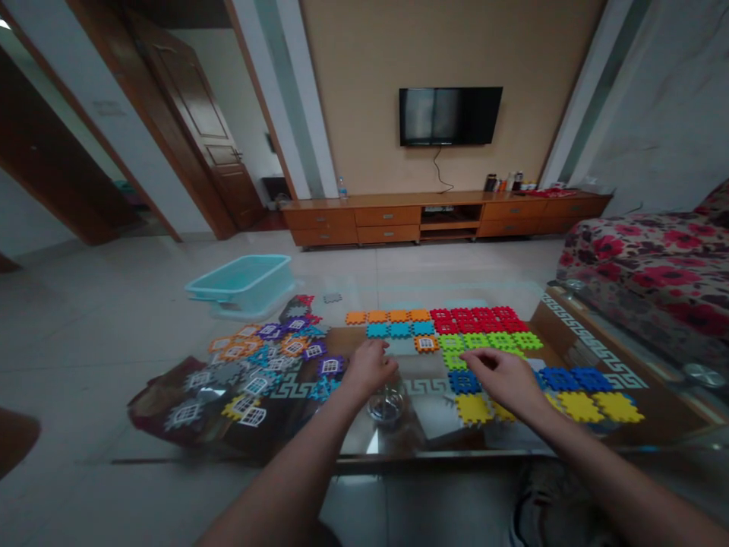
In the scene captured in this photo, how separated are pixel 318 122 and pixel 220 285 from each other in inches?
68.86

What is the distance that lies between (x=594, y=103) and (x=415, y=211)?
1.551 m

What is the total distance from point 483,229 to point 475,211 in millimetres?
399

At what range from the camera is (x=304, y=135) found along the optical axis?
175.2 cm

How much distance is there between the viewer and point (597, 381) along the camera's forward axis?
0.382m

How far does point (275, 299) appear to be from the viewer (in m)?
0.747

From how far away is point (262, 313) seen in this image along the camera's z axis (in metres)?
0.707

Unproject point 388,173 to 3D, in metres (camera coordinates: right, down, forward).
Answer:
(0.212, -1.107, 1.950)

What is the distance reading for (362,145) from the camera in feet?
6.046

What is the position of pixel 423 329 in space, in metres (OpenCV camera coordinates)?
(0.146, 0.181, 0.564)

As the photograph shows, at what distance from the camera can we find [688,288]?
0.625 meters

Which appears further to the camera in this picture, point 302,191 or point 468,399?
point 302,191

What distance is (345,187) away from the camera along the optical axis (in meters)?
2.061

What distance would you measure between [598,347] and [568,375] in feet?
0.446

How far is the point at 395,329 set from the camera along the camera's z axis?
0.575 m

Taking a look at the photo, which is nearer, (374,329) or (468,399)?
(468,399)

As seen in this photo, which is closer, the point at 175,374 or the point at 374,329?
the point at 374,329

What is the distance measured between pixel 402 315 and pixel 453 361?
202 mm

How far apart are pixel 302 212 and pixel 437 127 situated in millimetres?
3899

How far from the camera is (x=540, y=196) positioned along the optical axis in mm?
1637

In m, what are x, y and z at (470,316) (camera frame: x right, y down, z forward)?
(0.282, 0.148, 0.587)

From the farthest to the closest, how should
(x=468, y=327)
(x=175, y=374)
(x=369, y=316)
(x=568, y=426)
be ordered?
(x=175, y=374) > (x=369, y=316) > (x=468, y=327) > (x=568, y=426)

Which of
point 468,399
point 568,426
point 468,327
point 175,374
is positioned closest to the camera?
point 568,426
